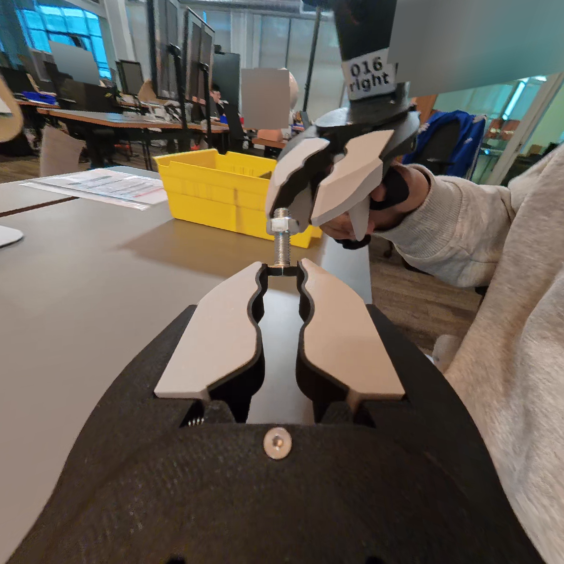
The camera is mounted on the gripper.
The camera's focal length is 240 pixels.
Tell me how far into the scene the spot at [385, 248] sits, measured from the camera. Roughly 228 cm from the viewpoint.
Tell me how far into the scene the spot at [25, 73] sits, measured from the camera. Roughly 353 cm from the viewpoint.
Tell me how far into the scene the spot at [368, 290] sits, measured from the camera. Roughly 33 cm from the viewpoint.
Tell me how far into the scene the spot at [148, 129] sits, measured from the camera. Roughly 220 cm from the viewpoint.
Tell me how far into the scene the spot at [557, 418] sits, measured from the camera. Roughly 15 cm from the viewpoint.
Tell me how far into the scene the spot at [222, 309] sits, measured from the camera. Roughly 9 cm from the viewpoint.
